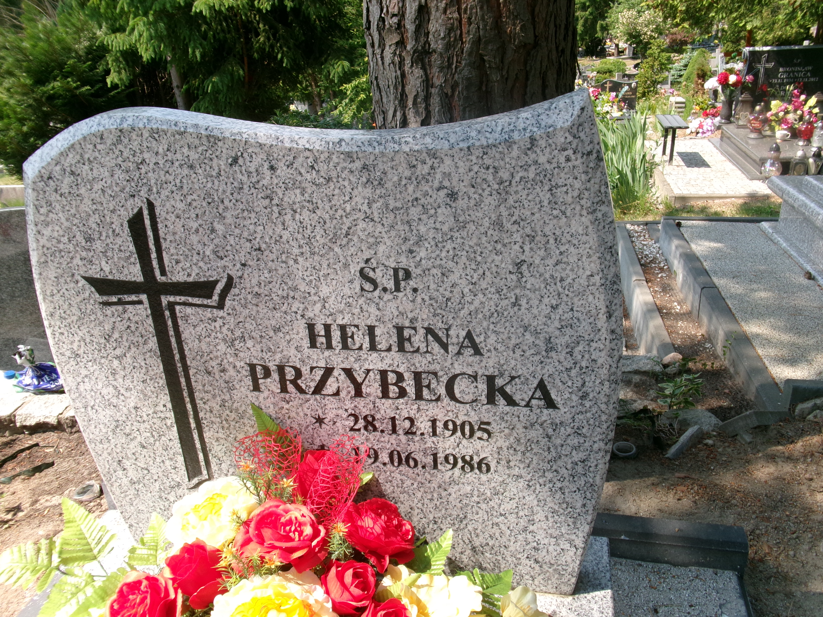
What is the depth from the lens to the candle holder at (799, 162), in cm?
550.6
